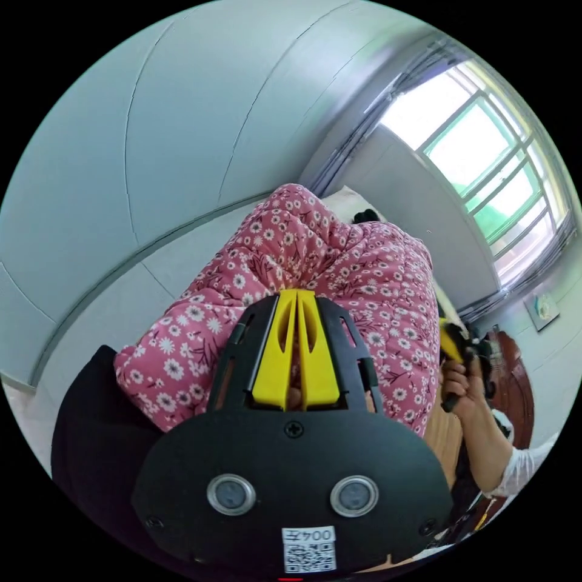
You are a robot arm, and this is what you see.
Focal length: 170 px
The picture puts pixel (329, 434) at a depth of 4.4 centimetres.
